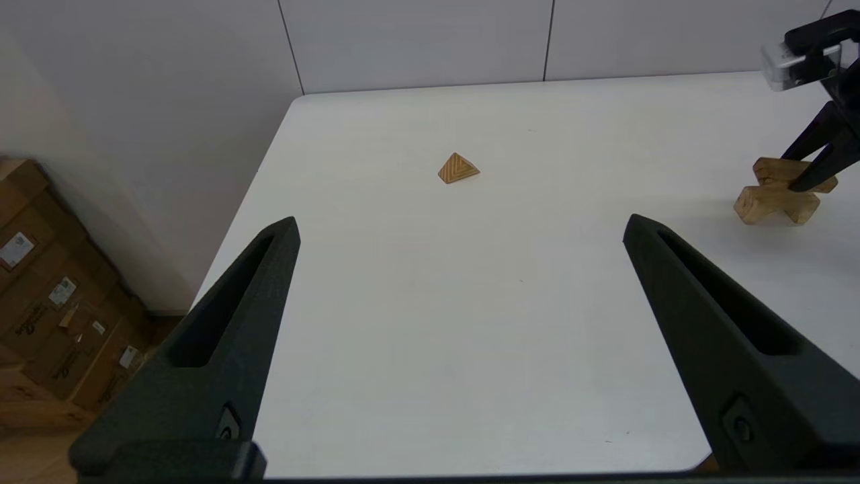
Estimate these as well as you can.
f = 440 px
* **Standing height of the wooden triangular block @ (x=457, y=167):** 0.018 m
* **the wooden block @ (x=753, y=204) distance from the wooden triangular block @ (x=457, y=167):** 0.313 m
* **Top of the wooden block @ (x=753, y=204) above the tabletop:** 0.043 m
